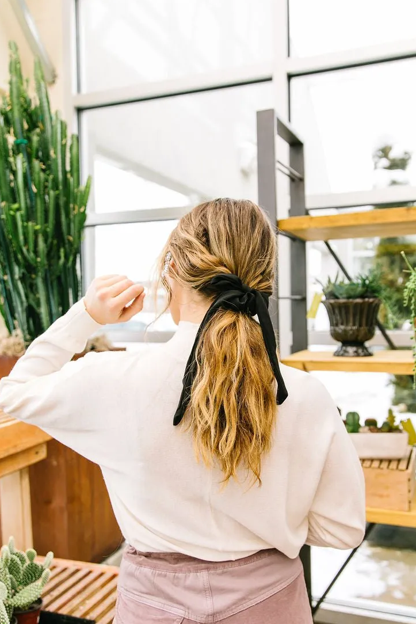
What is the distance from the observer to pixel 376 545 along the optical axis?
232 centimetres

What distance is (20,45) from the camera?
283 cm

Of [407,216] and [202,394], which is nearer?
[202,394]

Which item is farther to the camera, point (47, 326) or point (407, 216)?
point (47, 326)

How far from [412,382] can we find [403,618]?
0.93 metres

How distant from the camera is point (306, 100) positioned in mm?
2494

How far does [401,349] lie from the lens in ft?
7.27

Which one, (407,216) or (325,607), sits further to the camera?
(325,607)

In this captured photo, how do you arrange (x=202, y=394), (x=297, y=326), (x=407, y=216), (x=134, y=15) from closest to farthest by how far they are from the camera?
(x=202, y=394) → (x=407, y=216) → (x=297, y=326) → (x=134, y=15)

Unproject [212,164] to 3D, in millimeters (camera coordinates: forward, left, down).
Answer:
(2680, -20, -697)

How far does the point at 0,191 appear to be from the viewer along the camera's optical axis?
225 centimetres

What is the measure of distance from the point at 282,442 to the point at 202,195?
6.33 ft

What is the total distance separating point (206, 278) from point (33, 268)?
155 centimetres

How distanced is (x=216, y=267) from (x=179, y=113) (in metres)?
2.03

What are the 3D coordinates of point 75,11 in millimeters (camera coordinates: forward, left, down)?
(2975, 689, -1560)

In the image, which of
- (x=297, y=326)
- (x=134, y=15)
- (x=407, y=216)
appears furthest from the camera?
(x=134, y=15)

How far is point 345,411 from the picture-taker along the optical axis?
2432mm

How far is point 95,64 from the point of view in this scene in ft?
9.66

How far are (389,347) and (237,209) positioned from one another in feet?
4.73

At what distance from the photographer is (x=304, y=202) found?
2131 mm

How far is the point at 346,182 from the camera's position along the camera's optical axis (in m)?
2.41

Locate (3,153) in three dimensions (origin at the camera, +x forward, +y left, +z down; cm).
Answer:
(222, 79, -61)

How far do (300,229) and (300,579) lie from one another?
1.08 metres
